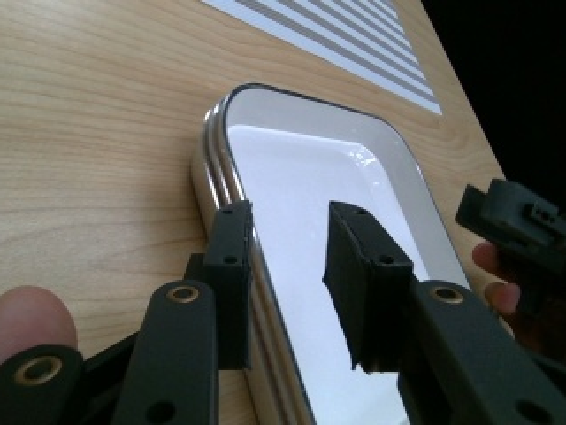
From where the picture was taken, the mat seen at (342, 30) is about 13.0 inches away.
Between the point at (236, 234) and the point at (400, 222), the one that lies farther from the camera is the point at (400, 222).
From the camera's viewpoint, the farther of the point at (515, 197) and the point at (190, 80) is the point at (515, 197).
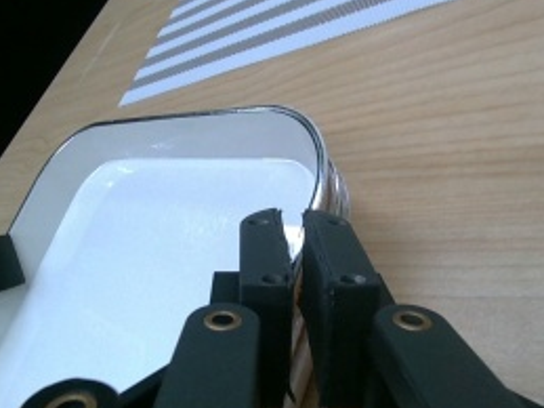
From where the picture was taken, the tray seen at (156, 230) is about 7.2 inches away.
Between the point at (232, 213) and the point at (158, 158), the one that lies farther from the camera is the point at (158, 158).
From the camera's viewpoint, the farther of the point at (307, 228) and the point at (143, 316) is the point at (143, 316).
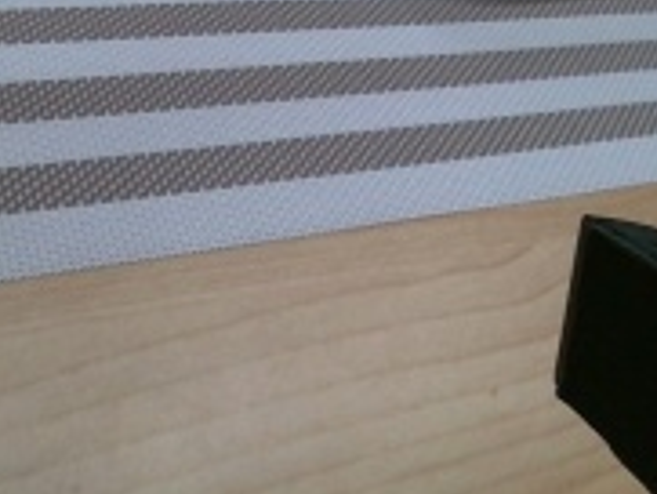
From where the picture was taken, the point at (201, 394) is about 5.8 inches away.
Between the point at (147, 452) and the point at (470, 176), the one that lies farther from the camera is the point at (470, 176).
